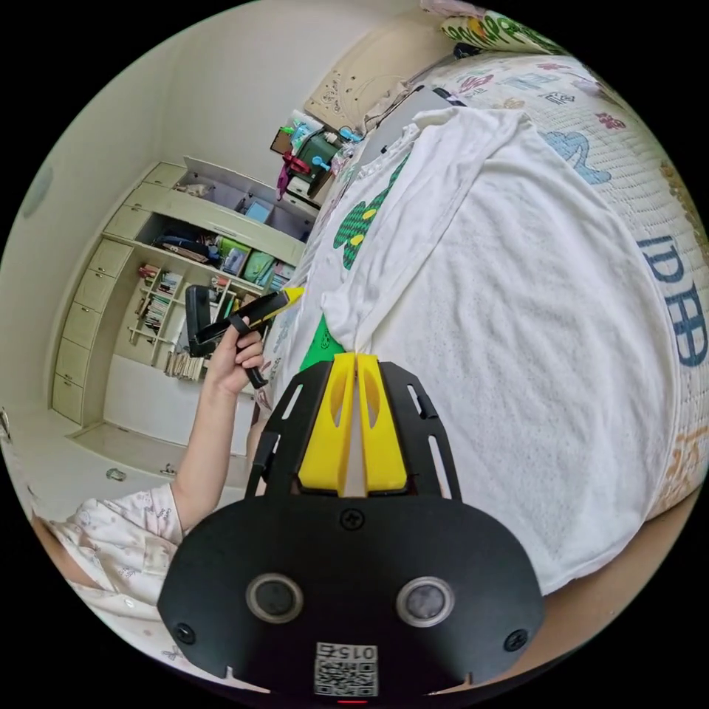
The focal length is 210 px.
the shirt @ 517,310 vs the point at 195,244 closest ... the shirt @ 517,310
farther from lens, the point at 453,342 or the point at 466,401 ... the point at 453,342
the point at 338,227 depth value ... 564 millimeters
